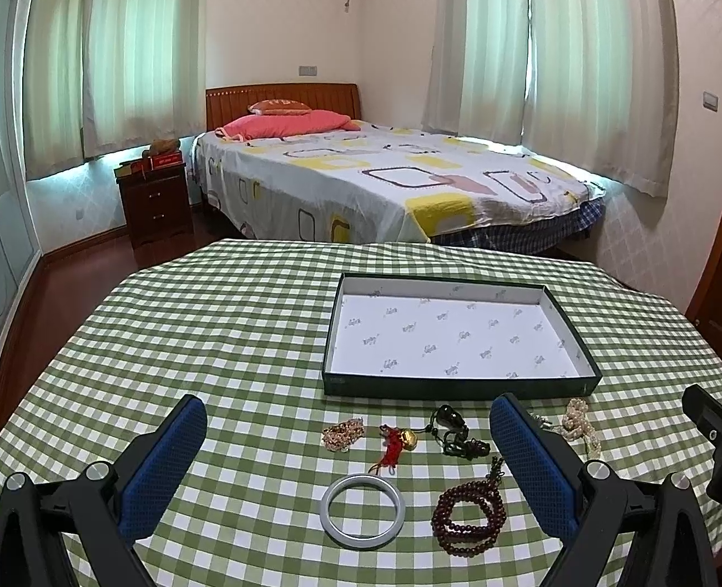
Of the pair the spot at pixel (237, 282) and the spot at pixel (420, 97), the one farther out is the spot at pixel (420, 97).
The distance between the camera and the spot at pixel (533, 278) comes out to 0.6 m.
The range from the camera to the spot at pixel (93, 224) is 1.9 m.
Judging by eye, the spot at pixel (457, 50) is 1.7 m from the camera.
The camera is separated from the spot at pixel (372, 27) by 2.3 m.
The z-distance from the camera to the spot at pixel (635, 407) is 0.3 m.
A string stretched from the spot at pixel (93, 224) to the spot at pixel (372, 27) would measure 2.7 m.
